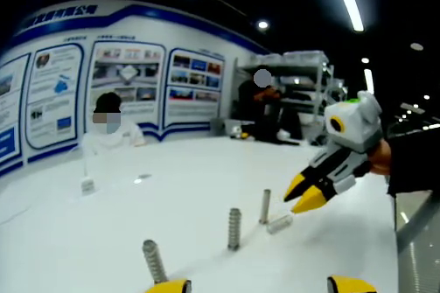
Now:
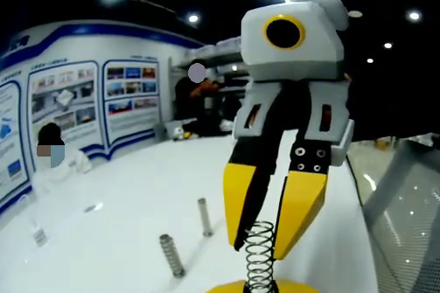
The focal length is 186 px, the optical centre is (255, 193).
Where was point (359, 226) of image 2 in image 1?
[391, 246]
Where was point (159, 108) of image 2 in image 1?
[219, 104]
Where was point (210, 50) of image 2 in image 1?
[276, 59]
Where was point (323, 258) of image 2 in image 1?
[357, 263]
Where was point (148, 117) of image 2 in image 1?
[206, 110]
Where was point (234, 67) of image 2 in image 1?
[297, 81]
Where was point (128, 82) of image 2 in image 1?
[192, 73]
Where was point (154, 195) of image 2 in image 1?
[213, 180]
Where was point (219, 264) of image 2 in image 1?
[270, 247]
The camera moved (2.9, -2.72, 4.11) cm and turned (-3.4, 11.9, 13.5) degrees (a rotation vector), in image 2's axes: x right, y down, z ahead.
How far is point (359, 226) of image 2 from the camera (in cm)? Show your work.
In image 1: (391, 246)
Lens distortion: too large to triangulate
Depth by eye ~ 26.3 cm
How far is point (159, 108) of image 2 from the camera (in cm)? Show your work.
In image 1: (219, 104)
Lens distortion: too large to triangulate
Depth by eye ~ 226.2 cm
